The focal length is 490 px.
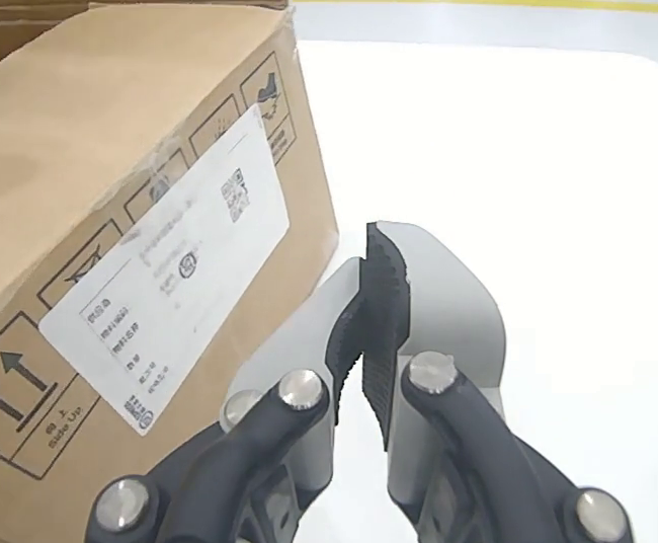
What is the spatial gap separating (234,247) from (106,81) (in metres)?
0.085

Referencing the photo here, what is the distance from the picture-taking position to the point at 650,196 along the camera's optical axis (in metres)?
0.329

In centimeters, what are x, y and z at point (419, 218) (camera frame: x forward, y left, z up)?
(35.9, -6.5, 3.9)

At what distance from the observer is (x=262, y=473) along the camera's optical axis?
2.97 inches

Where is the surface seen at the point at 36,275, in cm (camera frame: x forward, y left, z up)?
(14.5, 8.4, -0.1)

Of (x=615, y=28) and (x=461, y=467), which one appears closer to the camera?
(x=461, y=467)

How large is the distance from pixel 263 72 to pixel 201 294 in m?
0.099

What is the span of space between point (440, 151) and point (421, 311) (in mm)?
337

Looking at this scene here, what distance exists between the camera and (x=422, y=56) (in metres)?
0.507

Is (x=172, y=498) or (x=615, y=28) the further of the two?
(x=615, y=28)

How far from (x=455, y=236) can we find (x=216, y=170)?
195 mm

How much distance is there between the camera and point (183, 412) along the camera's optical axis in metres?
0.221

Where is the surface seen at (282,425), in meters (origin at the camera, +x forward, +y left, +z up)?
(0.081, 0.008, -0.025)

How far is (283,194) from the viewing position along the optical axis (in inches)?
9.86

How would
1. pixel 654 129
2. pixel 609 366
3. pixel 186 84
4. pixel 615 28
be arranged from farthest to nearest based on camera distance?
1. pixel 615 28
2. pixel 654 129
3. pixel 609 366
4. pixel 186 84

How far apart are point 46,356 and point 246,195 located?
103 mm

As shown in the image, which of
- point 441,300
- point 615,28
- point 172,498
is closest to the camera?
point 172,498

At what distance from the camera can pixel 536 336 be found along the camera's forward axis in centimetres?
27.9

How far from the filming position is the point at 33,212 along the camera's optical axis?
0.158 metres

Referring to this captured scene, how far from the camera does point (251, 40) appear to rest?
8.16 inches

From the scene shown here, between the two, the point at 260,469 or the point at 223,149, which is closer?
the point at 260,469

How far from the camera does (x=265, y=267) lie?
0.254 m
